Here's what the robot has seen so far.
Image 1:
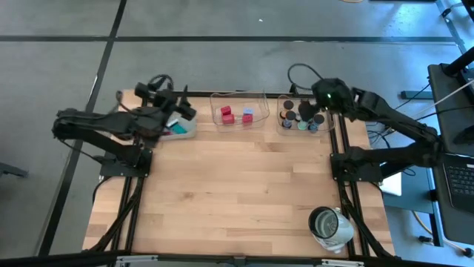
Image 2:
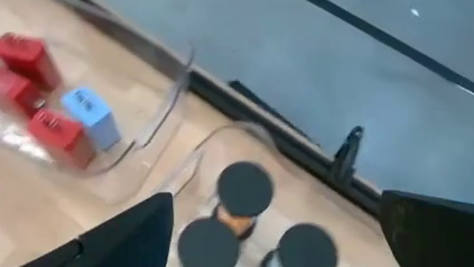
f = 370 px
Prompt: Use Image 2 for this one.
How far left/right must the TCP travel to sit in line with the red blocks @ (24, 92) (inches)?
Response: Probably 9.5 inches left.

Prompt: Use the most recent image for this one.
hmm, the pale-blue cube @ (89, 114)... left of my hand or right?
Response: I'm going with left.

